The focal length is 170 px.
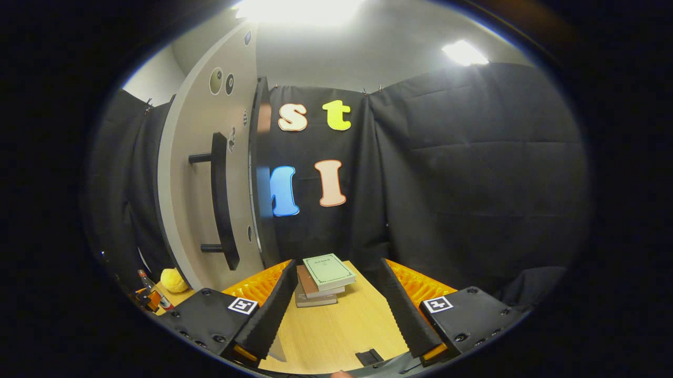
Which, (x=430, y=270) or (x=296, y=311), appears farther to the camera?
(x=430, y=270)

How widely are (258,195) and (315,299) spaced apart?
48.0 cm

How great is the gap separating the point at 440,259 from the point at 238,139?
975 millimetres

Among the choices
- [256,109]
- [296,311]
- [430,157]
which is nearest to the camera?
[256,109]

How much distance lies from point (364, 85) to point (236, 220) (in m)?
1.258

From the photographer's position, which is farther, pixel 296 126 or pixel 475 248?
pixel 296 126

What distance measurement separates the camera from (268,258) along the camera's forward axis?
42.7 centimetres

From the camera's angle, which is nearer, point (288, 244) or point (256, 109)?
point (256, 109)

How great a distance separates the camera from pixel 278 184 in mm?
808

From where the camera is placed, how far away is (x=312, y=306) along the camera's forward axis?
1.619ft

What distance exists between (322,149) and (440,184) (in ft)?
2.125

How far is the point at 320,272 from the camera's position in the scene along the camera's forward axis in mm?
607

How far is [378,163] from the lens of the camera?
0.939 metres

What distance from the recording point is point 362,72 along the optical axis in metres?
0.985

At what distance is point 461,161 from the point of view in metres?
0.592

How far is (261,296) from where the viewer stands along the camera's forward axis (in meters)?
0.079

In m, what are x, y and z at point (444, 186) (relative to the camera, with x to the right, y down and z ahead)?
(0.496, -0.036, 0.674)

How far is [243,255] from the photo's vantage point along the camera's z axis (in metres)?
0.259

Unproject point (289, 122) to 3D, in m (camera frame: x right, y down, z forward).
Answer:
(-0.269, -0.446, 0.828)

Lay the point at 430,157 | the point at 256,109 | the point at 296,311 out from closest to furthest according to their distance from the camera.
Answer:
the point at 256,109
the point at 296,311
the point at 430,157

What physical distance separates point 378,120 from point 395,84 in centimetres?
30.0

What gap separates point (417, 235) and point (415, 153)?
48.9cm

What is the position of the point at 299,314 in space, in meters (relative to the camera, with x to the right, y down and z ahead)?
(-0.139, 0.496, 0.442)
